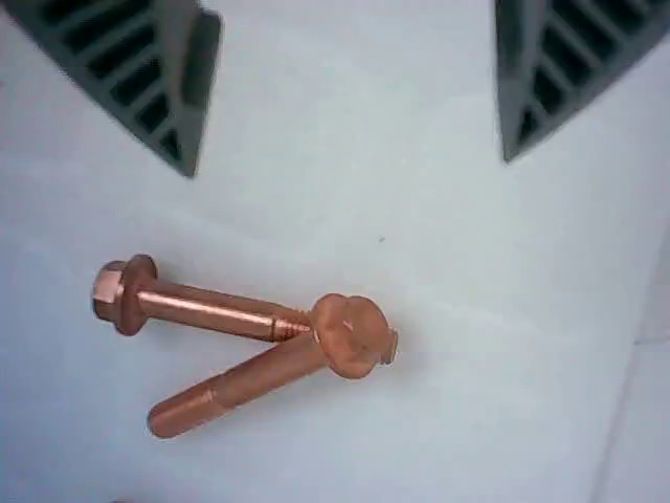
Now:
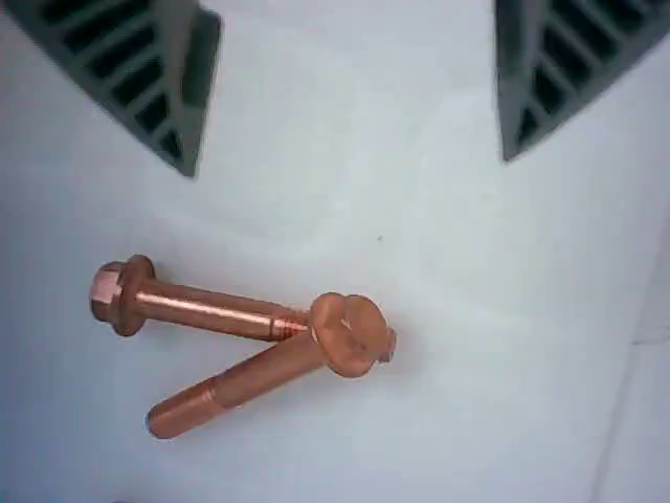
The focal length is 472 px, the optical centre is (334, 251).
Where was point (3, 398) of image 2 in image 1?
[3, 399]
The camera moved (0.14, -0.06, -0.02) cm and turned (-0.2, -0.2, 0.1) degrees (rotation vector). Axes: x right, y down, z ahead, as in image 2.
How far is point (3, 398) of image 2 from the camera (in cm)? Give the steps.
In image 1: (3, 399)
Lens distortion: small
Without the rotation = (3, 399) rotated by (0.2, 0.2, -0.1) degrees = (6, 397)
Shift in x = 6 - 3 = 3 px, too small to triangulate
Estimated depth ≈ 21.8 cm
